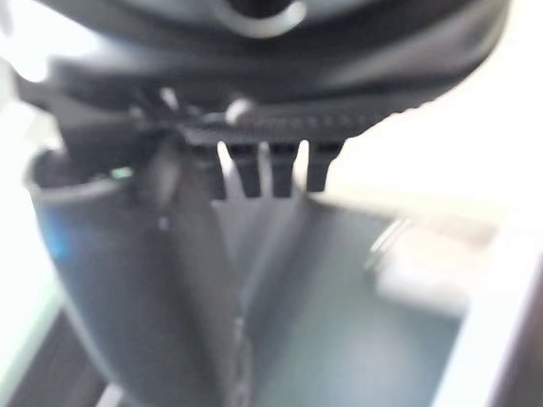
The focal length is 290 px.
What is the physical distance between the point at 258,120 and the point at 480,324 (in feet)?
0.853

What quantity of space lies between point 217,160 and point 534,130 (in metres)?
0.399

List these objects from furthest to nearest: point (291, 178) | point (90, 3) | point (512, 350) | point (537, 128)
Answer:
point (537, 128) > point (512, 350) > point (291, 178) > point (90, 3)

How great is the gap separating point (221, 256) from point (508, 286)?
25.0cm

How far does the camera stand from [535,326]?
0.750 feet

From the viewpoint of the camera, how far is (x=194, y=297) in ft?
0.215

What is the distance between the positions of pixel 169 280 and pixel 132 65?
0.133 feet

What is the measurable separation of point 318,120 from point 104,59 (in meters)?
0.040

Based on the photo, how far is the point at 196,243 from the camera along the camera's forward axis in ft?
0.215

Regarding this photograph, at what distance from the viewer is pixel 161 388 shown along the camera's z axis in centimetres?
7.4

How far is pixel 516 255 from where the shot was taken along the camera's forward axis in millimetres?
222

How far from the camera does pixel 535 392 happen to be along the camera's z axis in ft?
0.717

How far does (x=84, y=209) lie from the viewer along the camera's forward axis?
2.03 inches

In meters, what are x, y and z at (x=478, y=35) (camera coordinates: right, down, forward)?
(0.034, -0.028, 0.048)

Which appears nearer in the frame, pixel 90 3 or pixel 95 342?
pixel 90 3

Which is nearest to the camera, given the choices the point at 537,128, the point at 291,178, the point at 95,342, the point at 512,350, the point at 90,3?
the point at 90,3

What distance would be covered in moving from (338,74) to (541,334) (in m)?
0.305

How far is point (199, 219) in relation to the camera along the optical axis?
67 mm

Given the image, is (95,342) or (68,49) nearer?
(68,49)

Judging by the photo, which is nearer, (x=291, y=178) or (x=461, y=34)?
(x=461, y=34)

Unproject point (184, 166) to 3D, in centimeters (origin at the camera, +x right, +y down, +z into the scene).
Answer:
(-1.9, -0.8, 6.4)

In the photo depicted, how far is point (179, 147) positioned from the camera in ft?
0.207

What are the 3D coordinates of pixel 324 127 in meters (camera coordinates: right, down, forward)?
(0.012, -0.018, 0.068)
